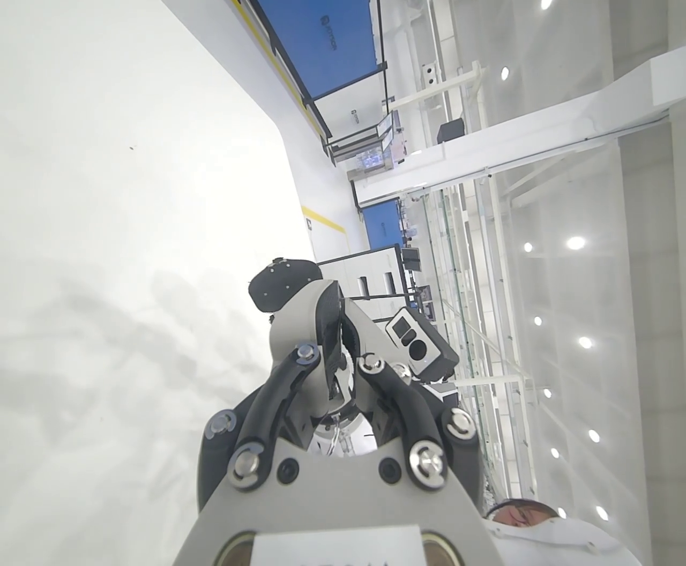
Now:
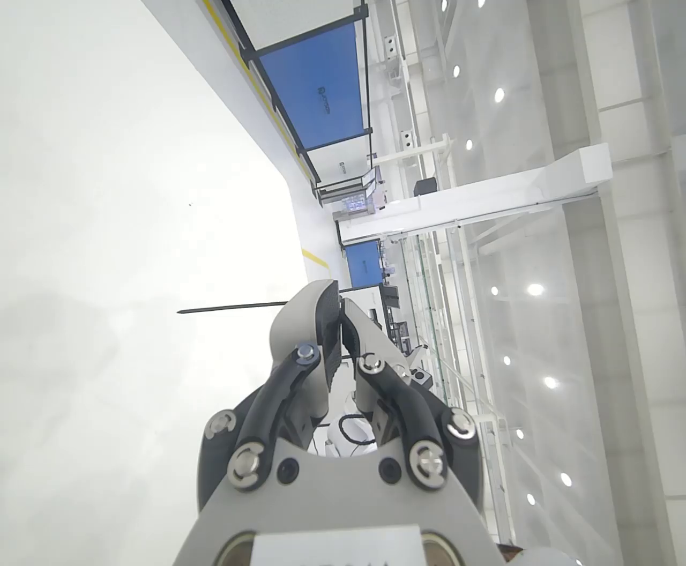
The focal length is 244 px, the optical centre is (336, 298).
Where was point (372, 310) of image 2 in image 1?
[388, 273]
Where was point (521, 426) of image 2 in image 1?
[550, 386]
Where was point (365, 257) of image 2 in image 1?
[384, 219]
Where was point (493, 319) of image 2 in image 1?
[526, 277]
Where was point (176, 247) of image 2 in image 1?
[113, 206]
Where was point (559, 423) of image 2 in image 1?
[592, 384]
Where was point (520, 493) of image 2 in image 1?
[544, 447]
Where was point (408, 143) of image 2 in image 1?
[431, 80]
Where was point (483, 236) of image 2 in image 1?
[517, 185]
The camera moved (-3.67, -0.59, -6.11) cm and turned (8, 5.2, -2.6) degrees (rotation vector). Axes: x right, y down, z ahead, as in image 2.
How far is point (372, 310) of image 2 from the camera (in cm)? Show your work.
Match in image 1: (388, 273)
Lens distortion: small
Corrected for the turn = (388, 273) rotated by (-8, -5.2, 2.6) degrees = (365, 309)
Parallax in x = 365 - 372 = -7 px, too small to triangulate
Depth ≈ 120.8 cm
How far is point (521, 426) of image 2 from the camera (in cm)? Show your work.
Match in image 1: (550, 386)
Lens distortion: small
Corrected for the turn = (550, 386) rotated by (-8, -5.2, 2.6) degrees = (521, 428)
Parallax in y = 428 - 426 = 2 px, too small to triangulate
Depth ≈ 364.8 cm
